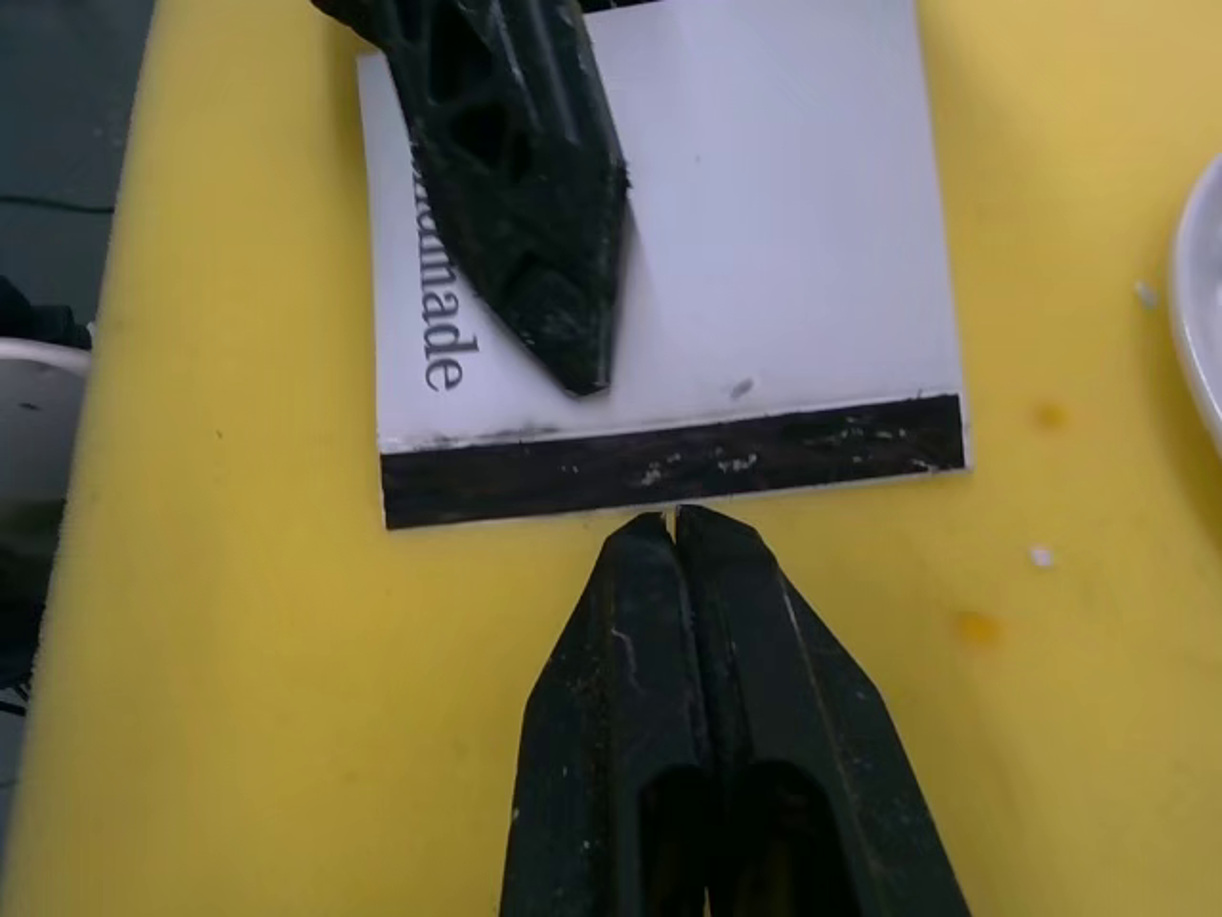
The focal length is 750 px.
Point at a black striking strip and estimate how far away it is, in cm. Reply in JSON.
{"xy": [898, 438], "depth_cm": 11.0}
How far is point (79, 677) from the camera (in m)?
0.10
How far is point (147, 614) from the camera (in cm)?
10.4
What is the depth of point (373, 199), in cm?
12.1
